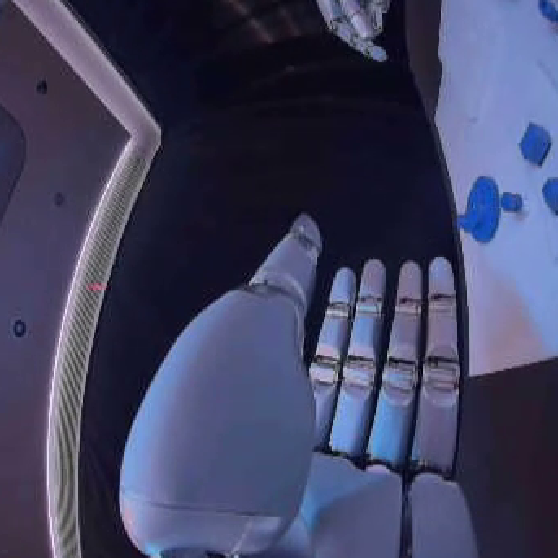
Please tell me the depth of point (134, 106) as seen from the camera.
Point (134, 106) sits about 59.7 in away.

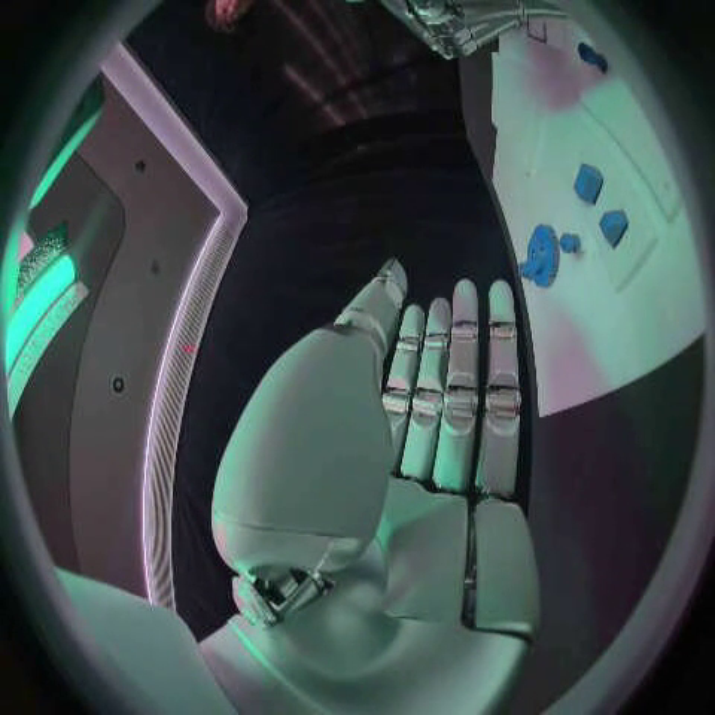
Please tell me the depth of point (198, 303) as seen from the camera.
Point (198, 303) sits about 55.7 in away.

